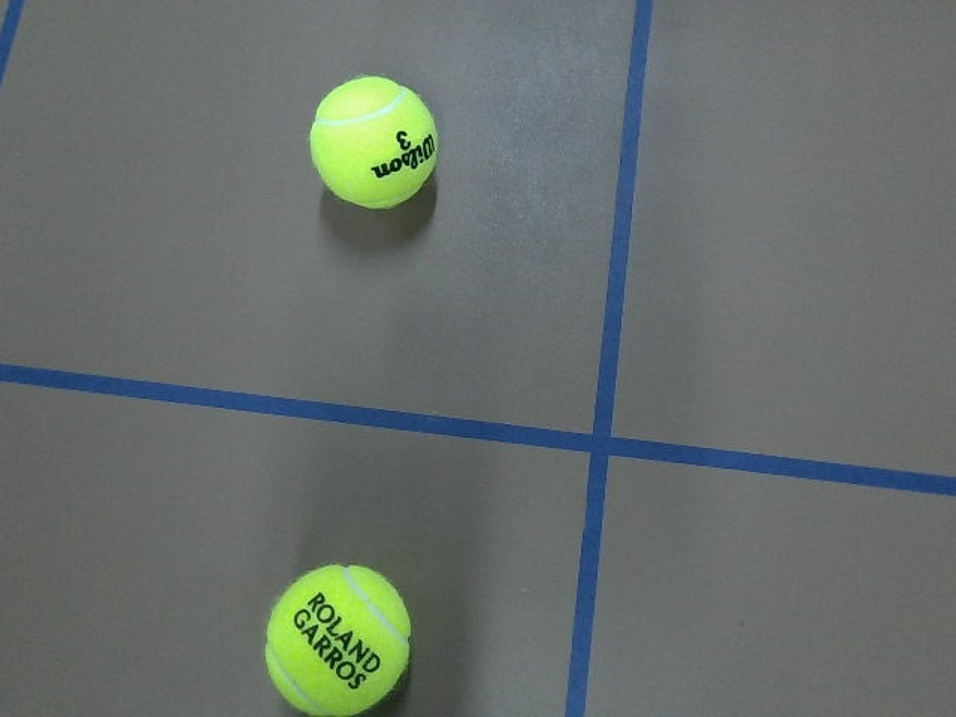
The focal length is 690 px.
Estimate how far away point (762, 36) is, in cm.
42.1
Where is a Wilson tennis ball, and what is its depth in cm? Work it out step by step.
Position in the image: (375, 142)
Opposite edges: (374, 76), (374, 209)
Apparent size = 209 - 76 = 133 px
True size: about 6.9 cm
Depth = focal length * true size / apparent size = 690 * 6.9 / 133 = 35.8 cm
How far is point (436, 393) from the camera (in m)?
0.392
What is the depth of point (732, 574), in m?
0.369
